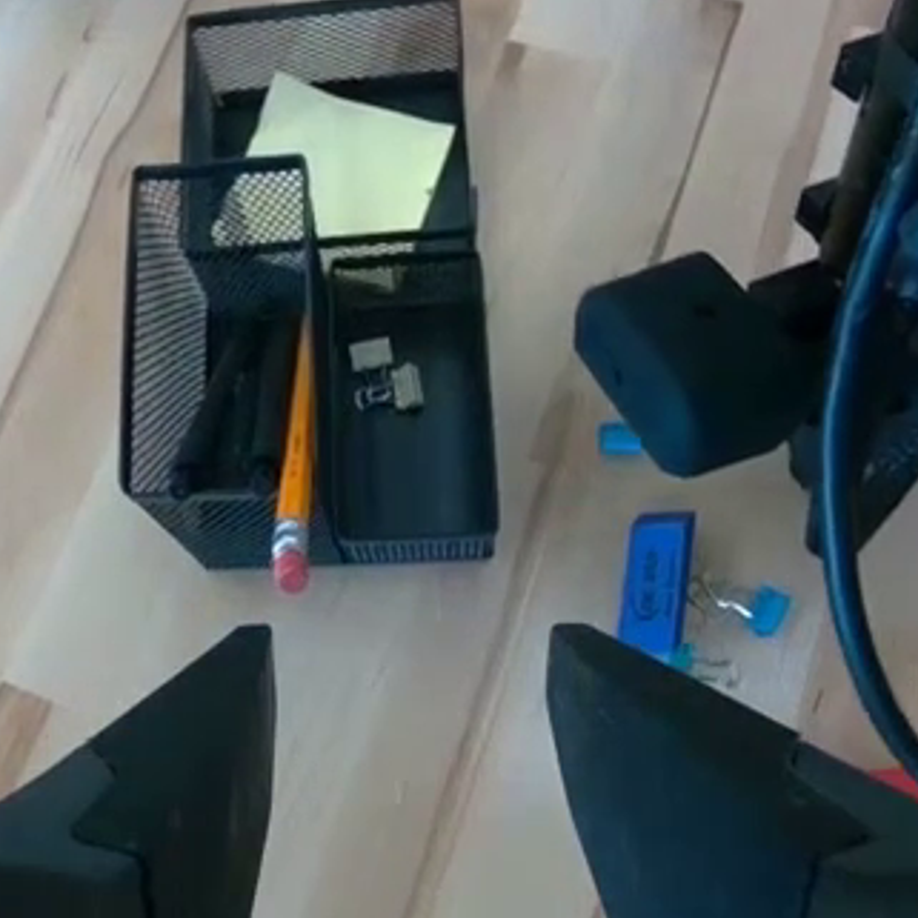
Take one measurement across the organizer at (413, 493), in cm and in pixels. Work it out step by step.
Physical size ≈ 11.2 cm
Edges: (399, 254), (417, 562)
Size in the image = √((417 − 399)² + (562 − 254)²) = 309 px
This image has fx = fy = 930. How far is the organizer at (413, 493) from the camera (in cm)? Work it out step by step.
Distance from the camera = focal length × physical size ÷ size in the image = 930 × 11.2 ÷ 309 = 33.7 cm
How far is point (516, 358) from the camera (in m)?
0.350
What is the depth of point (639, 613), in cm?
31.0
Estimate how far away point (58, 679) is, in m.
0.338
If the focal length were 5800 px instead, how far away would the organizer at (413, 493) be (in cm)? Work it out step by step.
Distance from the camera = focal length × physical size ÷ size in the image = 5800 × 11.2 ÷ 309 = 210.2 cm
